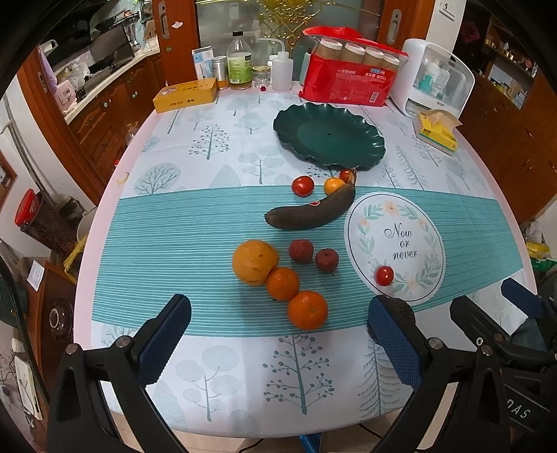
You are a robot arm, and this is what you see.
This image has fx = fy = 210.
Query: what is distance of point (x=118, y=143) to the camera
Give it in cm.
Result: 113
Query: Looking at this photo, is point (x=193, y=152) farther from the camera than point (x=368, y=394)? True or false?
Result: true
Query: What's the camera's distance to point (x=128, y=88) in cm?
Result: 107
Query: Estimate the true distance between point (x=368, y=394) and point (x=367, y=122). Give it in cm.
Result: 58
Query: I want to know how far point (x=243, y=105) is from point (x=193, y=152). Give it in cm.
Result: 21
